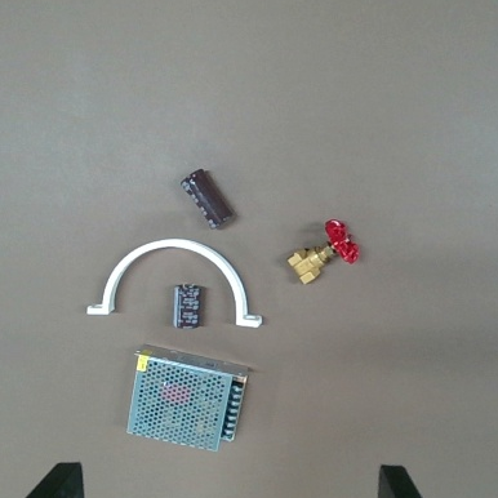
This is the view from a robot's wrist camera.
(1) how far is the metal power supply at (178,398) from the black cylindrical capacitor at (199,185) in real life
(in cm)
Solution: About 24.0 centimetres.
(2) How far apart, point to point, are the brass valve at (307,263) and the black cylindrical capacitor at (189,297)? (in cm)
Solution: About 13.8 centimetres.
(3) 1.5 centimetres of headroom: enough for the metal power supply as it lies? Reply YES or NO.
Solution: NO.
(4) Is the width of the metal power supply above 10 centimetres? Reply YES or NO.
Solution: YES.
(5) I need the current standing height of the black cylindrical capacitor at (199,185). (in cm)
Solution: About 2.4 centimetres.
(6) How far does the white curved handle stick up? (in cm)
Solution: About 2.5 centimetres.
